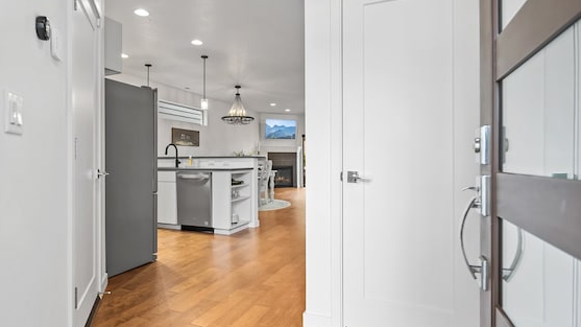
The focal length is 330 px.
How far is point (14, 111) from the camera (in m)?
0.98
